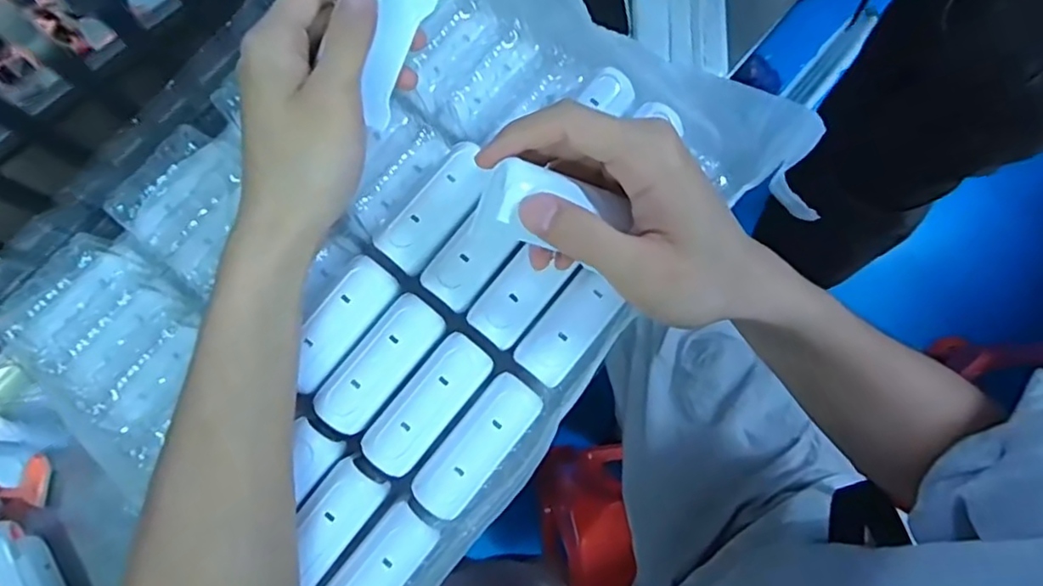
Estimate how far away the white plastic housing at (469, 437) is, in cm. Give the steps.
Opposite edges: (527, 386), (425, 509)
Real span ≈ 7.9 cm
Span in pixels = √((527 − 425)² + (509 − 386)²) = 160 px
Focal length ≈ 630 px
Distance = focal length × real span / span in pixels = 630 × 7.9 / 160 = 31.1 cm
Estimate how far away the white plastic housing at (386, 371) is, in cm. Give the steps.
Opposite edges: (427, 306), (328, 425)
Real span ≈ 7.8 cm
Span in pixels = √((427 − 328)² + (425 − 306)²) = 155 px
Distance = focal length × real span / span in pixels = 630 × 7.8 / 155 = 31.7 cm
